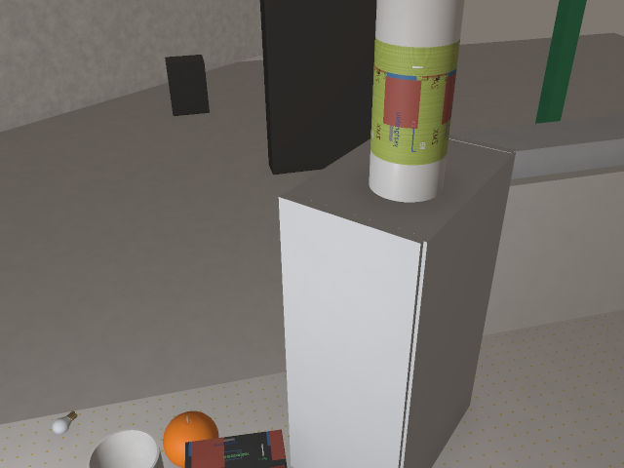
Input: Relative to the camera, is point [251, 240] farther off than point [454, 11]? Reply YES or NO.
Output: YES
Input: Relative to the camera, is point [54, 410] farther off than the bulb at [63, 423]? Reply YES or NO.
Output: YES
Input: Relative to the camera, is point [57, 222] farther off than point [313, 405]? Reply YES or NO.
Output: YES
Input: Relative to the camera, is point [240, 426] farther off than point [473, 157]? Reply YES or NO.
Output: YES
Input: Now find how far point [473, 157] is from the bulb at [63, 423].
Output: ~26.5 inches
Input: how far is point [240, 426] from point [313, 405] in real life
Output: ~7.9 inches
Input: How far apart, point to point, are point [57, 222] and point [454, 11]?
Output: ~101.9 inches
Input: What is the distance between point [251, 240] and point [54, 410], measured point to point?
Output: ~42.4 inches
